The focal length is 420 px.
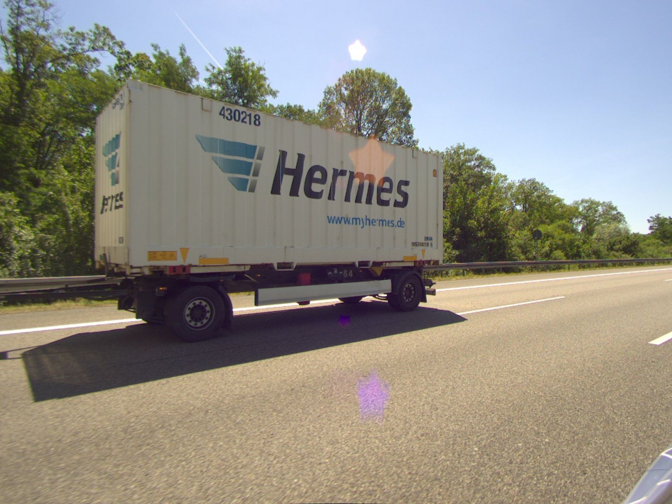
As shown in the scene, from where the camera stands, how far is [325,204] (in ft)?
27.1

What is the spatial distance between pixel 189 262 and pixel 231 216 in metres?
1.02

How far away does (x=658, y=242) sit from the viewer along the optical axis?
59.3 metres

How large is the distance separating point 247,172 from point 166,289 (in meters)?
2.31

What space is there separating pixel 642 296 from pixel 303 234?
37.0 feet

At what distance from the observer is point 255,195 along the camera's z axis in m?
7.31

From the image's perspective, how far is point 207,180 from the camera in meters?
6.72

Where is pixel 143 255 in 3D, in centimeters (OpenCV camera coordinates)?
(-335, 7, 727)

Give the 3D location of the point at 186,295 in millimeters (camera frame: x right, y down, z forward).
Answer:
(-2523, 707, 7056)

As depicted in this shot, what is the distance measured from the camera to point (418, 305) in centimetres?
1013

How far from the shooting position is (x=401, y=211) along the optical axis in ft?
31.8

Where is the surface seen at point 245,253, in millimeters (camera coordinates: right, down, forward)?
(-1562, 12, 7149)

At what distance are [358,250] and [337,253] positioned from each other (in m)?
0.60

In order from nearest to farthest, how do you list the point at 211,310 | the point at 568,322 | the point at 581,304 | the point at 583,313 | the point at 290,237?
the point at 211,310 → the point at 290,237 → the point at 568,322 → the point at 583,313 → the point at 581,304

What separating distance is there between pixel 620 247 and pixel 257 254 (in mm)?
55802

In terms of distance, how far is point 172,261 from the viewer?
637 cm

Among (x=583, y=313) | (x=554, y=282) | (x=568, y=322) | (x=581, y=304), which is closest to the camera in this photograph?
(x=568, y=322)

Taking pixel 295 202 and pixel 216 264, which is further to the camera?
pixel 295 202

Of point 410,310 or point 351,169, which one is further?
point 410,310

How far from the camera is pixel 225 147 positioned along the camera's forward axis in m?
6.93

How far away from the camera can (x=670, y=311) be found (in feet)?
32.2

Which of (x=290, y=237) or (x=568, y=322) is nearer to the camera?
(x=290, y=237)

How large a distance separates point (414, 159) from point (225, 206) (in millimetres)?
4966
